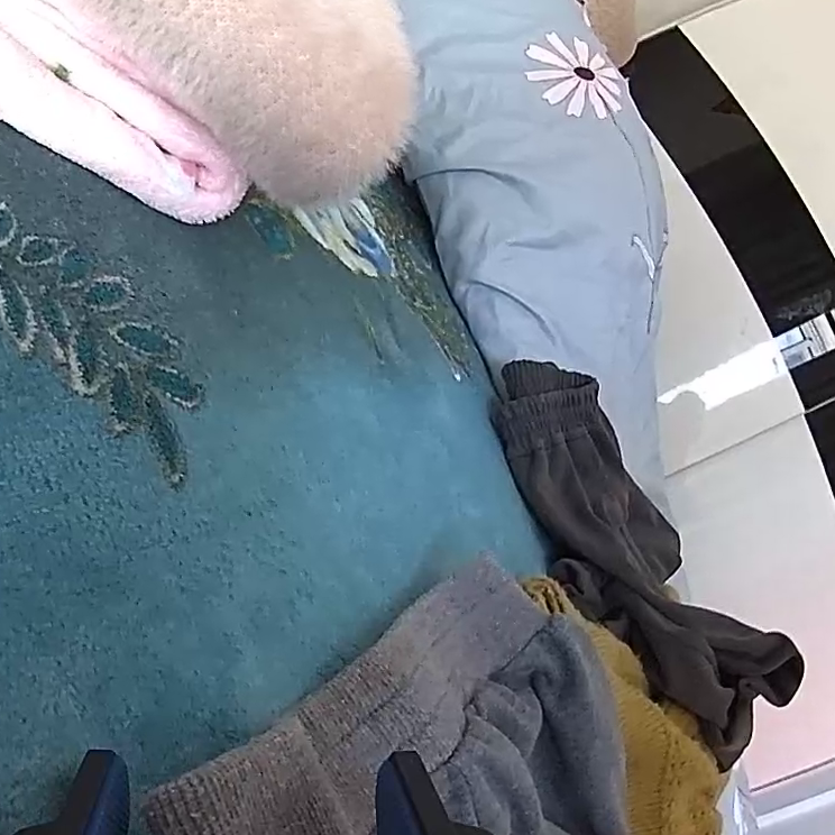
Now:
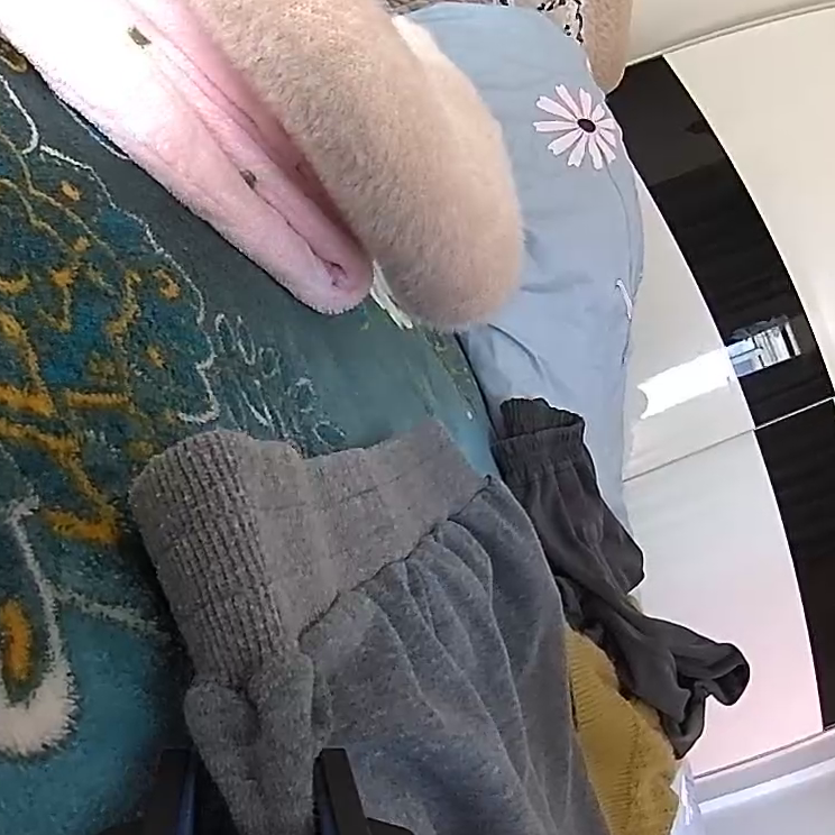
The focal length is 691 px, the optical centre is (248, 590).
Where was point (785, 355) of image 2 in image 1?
[834, 343]
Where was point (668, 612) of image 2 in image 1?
[724, 614]
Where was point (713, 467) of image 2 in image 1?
[765, 456]
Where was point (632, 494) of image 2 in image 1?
[682, 490]
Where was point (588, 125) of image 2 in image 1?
[586, 73]
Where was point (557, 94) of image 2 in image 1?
[548, 42]
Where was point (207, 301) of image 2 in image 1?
out of view
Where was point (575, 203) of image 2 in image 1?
[576, 151]
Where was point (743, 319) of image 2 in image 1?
[788, 305]
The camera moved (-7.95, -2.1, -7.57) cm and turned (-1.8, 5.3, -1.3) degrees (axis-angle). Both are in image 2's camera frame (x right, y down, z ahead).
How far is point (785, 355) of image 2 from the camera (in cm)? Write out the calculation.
Same point in image 1: (834, 343)
Lens distortion: too large to triangulate
Estimated depth ≈ 140.8 cm
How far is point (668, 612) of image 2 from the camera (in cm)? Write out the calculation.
Same point in image 1: (724, 614)
Lens distortion: too large to triangulate
Estimated depth ≈ 179.5 cm
